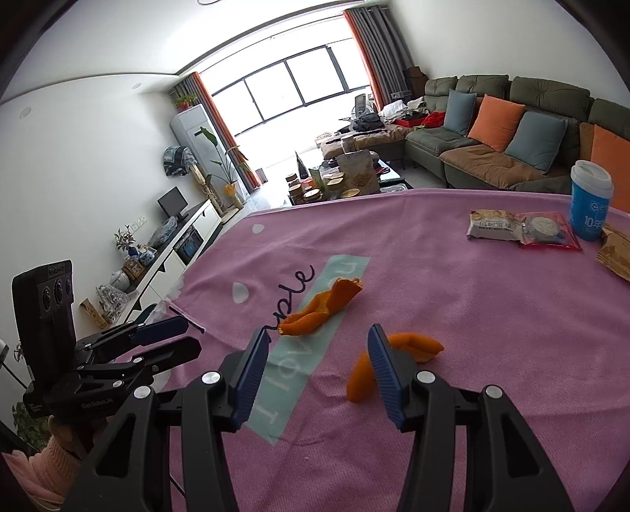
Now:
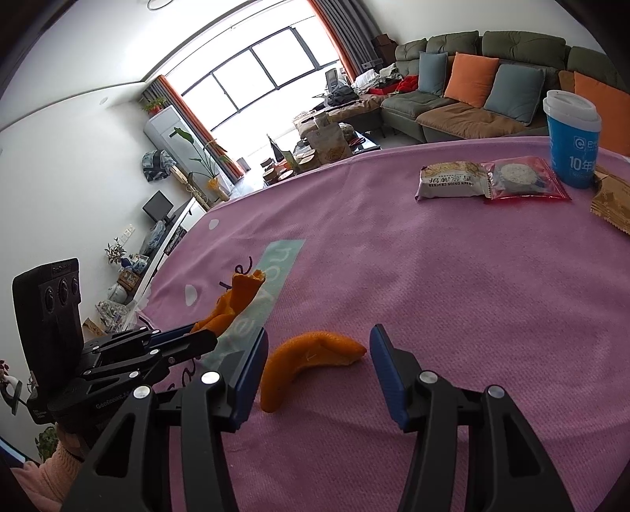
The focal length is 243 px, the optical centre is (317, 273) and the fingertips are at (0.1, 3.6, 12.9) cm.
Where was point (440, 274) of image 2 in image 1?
[490, 297]
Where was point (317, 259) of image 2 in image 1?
[386, 276]
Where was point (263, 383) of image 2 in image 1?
[351, 377]
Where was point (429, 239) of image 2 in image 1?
[481, 270]
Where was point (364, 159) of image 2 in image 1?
[418, 194]
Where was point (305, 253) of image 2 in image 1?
[373, 269]
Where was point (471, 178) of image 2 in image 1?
[510, 226]
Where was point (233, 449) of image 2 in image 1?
[307, 442]
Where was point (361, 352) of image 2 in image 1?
[437, 351]
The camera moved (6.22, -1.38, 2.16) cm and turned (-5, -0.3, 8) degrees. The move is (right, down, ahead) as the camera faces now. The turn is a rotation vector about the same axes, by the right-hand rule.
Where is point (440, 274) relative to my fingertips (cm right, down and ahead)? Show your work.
Same point in image 1: (490, 297)
Lens distortion: too large to triangulate
Depth by eye ≈ 13.0 cm
Right of the camera ≈ 7.3 cm
Down from the camera ≈ 0.1 cm
From the fingertips = (right, down, depth) − fingertips = (7.3, 0.1, 13.0) − (0.1, 3.6, 12.9) = (7.2, -3.5, 0.1) cm
Between the fingers? no
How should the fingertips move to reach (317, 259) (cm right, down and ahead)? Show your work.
Same point in image 1: (386, 276)
Lens distortion: small
Without the rotation = (386, 276) rotated by (5, 0.3, -8) degrees = (386, 245)
Shift in x = 386 − 317 = 69 px
Pixels from centre = 386 − 317 = 69 px
Depth = (focal length × move right − pixels from centre × move ahead) ÷ shift = (243 × 6.22 − 69 × 2.16) ÷ 69 = (1511.46 − 149.04) ÷ 69 = 1362.42 ÷ 69 = 19.7 cm
Right of the camera = (x − centre x) × depth ÷ focal length = (317 − 317) × 19.7 ÷ 243 = 0.0 cm
Down from the camera = (y − centre y) × depth ÷ focal length = (259 − 273) × 19.7 ÷ 243 = -1.1 cm
From the fingertips = (right, down, depth) − fingertips = (0.0, -1.1, 19.7) − (0.1, 3.6, 12.9) = (-0.1, -4.7, 6.8) cm
Between the fingers? no
